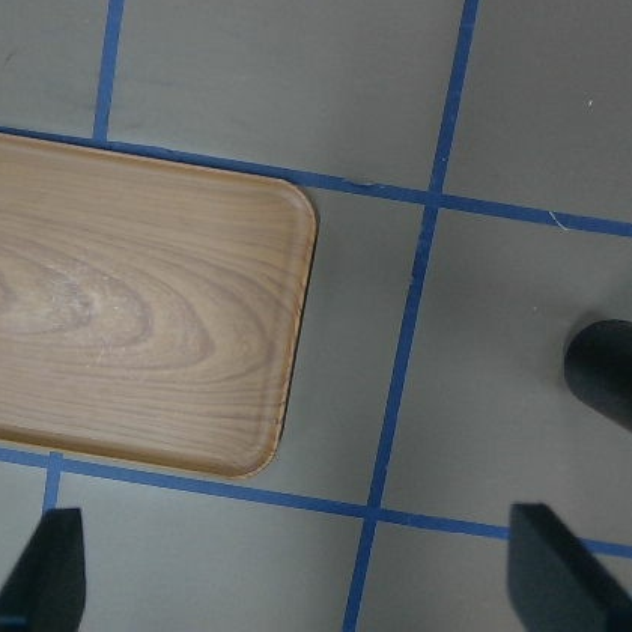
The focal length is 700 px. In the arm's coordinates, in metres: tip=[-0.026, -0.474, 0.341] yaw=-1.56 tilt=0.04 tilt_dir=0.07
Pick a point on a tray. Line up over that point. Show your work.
Tray: pixel (77, 300)
Where the gripper would land: (259, 315)
Error right in the picture ≈ -0.133 m
Error up in the picture ≈ 0.014 m
Picture right, in the arm's axes = (cos(yaw), sin(yaw)) = (cos(-1.56), sin(-1.56)) = (0.011, -1.000)
Picture up, in the arm's axes = (-sin(yaw), cos(yaw)) = (1.000, 0.011)
Move = error right · picture right + error up · picture up = -0.133 · (0.011, -1.000) + 0.014 · (1.000, 0.011) = (0.013, 0.133) m
Target = tip + move = (-0.026, -0.474) + (0.013, 0.133) = (-0.013, -0.341) m
Distance to move = √(0.013² + 0.133²) = 0.134 m
Lined up before moving (within 0.02 m)? 0.134 ≥ 0.02, so no
